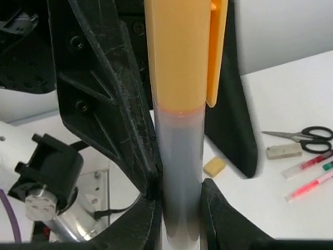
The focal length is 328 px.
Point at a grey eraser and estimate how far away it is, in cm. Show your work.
Location: (282, 150)
Endpoints: (266, 153), (301, 148)
Span in the image = sqrt((301 - 266)^2 + (153 - 148)^2) = 35 px
True span: about 5.6 cm
Distance from the camera = focal length * true span / span in the image = 328 * 5.6 / 35 = 52.5 cm
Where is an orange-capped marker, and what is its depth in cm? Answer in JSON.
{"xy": [179, 84], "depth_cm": 8.8}
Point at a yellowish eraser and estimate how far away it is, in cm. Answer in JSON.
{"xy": [214, 166], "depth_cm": 52.6}
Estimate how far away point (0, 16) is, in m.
0.243
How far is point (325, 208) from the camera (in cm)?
44.9
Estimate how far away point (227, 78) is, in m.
0.131
